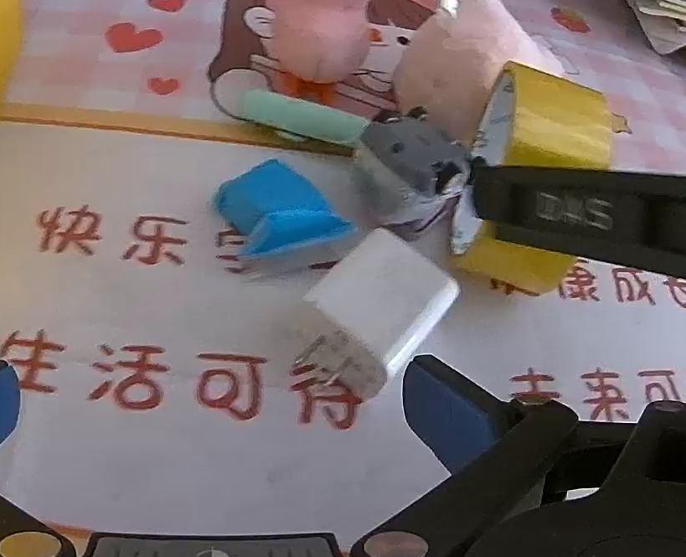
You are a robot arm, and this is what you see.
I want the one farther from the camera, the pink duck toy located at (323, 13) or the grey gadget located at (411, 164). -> pink duck toy
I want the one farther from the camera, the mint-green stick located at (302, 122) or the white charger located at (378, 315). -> mint-green stick
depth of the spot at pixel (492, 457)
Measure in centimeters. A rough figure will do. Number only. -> 9
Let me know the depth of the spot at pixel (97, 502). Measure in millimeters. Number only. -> 184
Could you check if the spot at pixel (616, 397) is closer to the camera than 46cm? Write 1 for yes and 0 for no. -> 1
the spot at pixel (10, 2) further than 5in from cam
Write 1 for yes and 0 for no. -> 1
